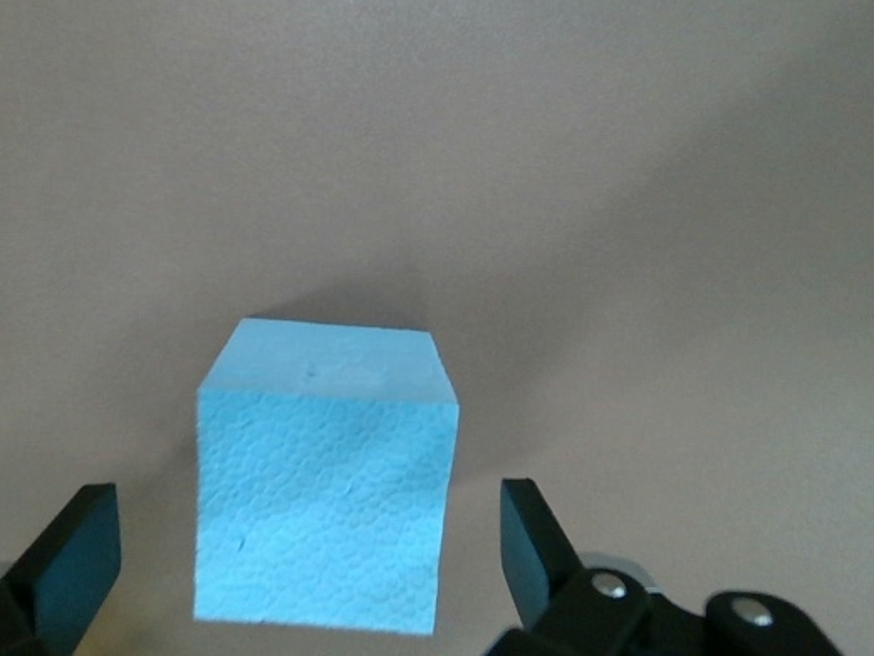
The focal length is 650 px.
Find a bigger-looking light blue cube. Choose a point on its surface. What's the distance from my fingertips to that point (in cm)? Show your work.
Where the fingertips would meet: at (310, 492), depth ~ 16.4 cm
Bigger-looking light blue cube: at (327, 421), depth ~ 14.7 cm
Forward = object depth - fingertip depth = 14.7 - 16.4 = -1.7 cm
Right of the fingertips ~ 0.5 cm
Down from the fingertips ~ -2.2 cm
Distance = sqrt(forward**2 + right**2 + down**2) = sqrt((-1.7)**2 + 0.5**2 + (-2.2)**2) = 2.8 cm
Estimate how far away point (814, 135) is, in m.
0.192
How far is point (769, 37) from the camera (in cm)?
18.7
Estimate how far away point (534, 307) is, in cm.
20.2
